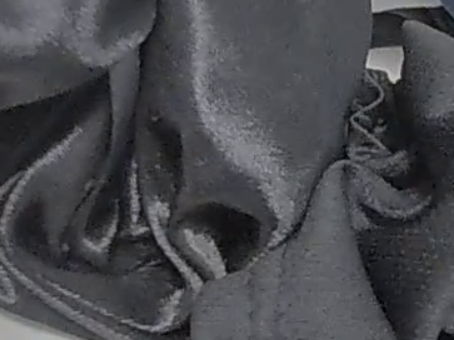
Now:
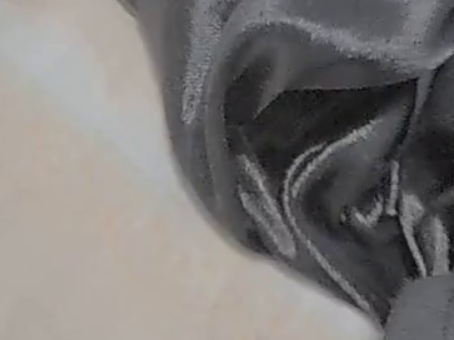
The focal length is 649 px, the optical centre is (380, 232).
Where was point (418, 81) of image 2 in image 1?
[109, 80]
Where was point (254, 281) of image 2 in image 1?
out of view
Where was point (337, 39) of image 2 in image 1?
out of view
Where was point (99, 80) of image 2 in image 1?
out of view
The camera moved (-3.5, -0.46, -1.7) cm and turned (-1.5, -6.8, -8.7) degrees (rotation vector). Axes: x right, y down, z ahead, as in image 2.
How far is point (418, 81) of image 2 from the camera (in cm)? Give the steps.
Match in image 1: (109, 80)
Lens distortion: too large to triangulate
Depth by eye ~ 11.9 cm
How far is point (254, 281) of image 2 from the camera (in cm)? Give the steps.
Match in image 1: out of view, so can't triangulate
Depth by eye ~ 12.3 cm
